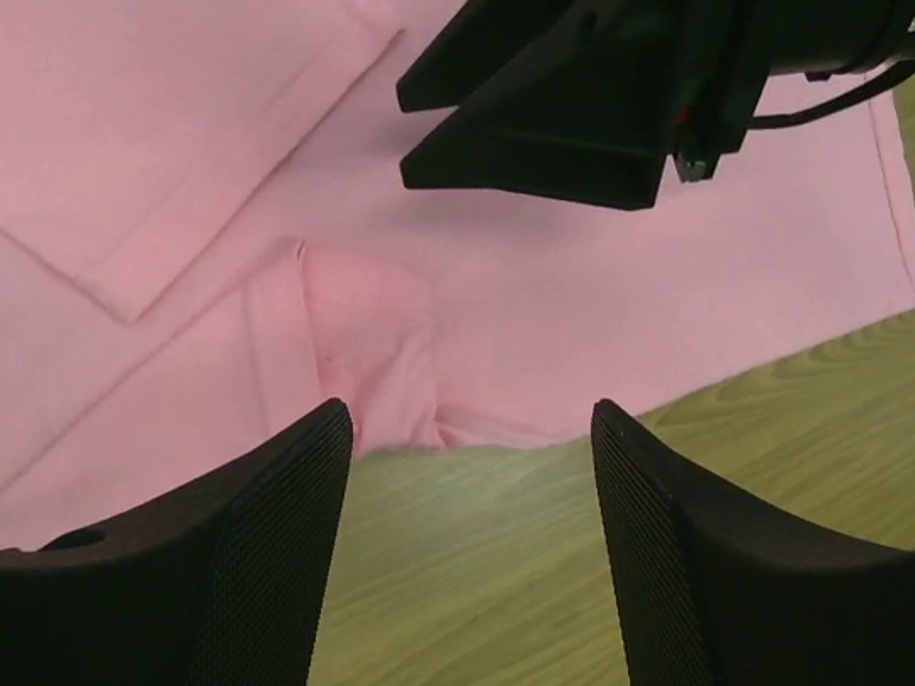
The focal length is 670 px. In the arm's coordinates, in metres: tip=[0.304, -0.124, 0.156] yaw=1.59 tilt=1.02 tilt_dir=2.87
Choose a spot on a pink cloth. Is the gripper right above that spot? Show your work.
Pink cloth: pixel (469, 318)
Spot straight below the gripper: (335, 391)
Offset right in the picture ≈ 0.061 m
Offset up in the picture ≈ 0.033 m
Picture right, in the arm's axes = (cos(yaw), sin(yaw)) = (cos(1.59), sin(1.59)) = (-0.019, 1.000)
Picture up, in the arm's axes = (-sin(yaw), cos(yaw)) = (-1.000, -0.019)
Move = offset right * picture right + offset up * picture up = 0.061 * (-0.019, 1.000) + 0.033 * (-1.000, -0.019) = (-0.034, 0.060) m
Target = tip + move = (0.304, -0.124) + (-0.034, 0.060) = (0.270, -0.064) m
Distance to move = sqrt((-0.034)^2 + 0.060^2) = 0.069 m
Lined up (within 0.02 m)? 0.069 >= 0.02, so no
